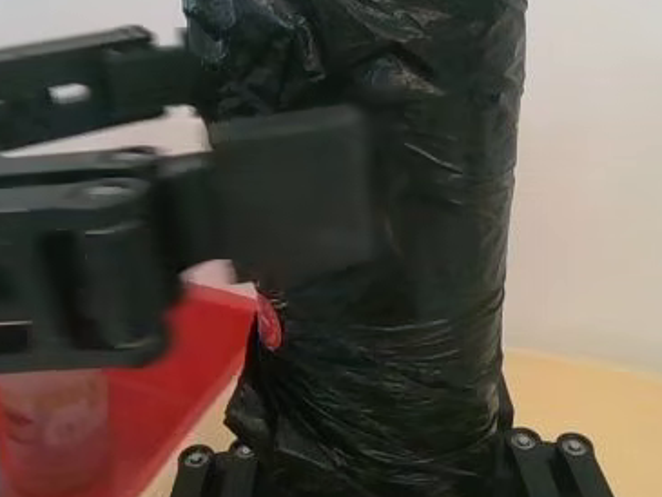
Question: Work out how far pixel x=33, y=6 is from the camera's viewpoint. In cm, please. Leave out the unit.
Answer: 45.5

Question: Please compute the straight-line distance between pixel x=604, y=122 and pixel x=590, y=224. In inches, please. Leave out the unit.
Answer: 2.4

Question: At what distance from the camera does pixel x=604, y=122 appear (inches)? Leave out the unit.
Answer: 14.5

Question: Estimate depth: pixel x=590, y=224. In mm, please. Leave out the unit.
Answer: 401

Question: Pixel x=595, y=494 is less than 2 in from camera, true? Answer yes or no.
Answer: No.

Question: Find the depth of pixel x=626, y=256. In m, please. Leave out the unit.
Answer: 0.405

